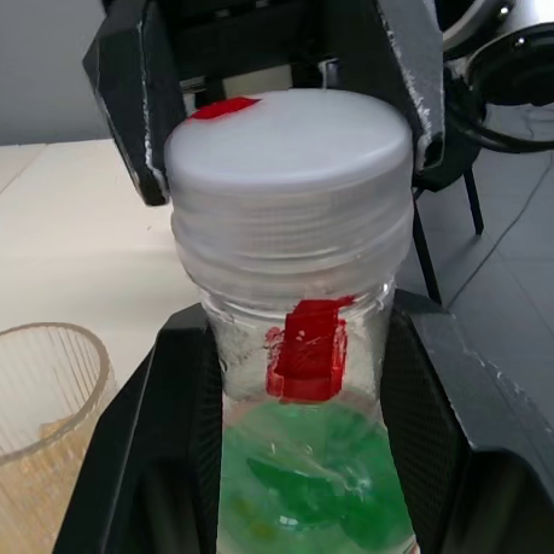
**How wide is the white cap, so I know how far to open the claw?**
A gripper closing on the white cap needs an opening of about 0.034 m.

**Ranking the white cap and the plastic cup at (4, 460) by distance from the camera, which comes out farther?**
Comparing the white cap with the plastic cup at (4, 460), the object at greater depth is the plastic cup.

